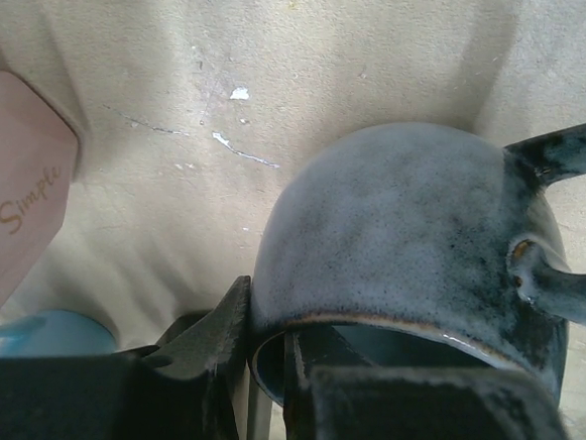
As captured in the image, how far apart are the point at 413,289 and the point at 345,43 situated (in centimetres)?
9.1

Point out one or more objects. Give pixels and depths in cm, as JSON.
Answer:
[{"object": "pale pink mug", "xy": [11, 196], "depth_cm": 12.4}]

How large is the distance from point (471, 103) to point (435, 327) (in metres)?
0.097

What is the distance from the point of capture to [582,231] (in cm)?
17.5

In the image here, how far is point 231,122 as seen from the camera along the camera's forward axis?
0.519 ft

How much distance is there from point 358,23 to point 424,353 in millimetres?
116

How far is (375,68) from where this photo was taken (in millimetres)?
139

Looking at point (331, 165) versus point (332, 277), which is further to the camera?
point (331, 165)

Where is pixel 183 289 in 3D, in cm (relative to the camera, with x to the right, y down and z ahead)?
(-6.4, 4.0, 22.9)

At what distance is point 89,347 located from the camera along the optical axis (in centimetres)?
24.4

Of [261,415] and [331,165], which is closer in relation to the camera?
[331,165]

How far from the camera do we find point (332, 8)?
0.128 meters

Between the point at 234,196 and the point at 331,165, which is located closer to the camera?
the point at 331,165

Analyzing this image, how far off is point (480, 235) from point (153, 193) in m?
0.145

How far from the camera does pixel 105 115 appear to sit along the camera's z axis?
16.2 centimetres

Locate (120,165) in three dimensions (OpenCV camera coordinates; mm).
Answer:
(-78, -25, 177)

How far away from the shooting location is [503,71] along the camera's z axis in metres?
0.135

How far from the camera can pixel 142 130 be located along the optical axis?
164mm
